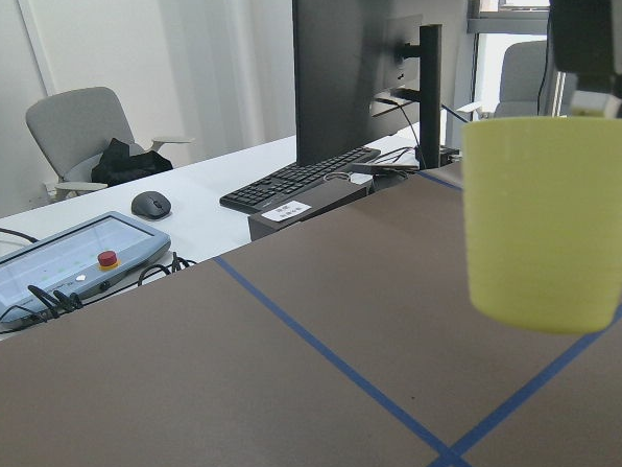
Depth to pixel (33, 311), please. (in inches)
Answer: ~26 in
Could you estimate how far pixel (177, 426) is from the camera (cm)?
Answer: ~40 cm
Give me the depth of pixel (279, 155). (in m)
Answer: ~1.34 m
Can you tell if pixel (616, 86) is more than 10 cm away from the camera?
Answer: yes
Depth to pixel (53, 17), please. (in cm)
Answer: ~200 cm
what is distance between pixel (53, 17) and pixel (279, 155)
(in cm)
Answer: ~136 cm
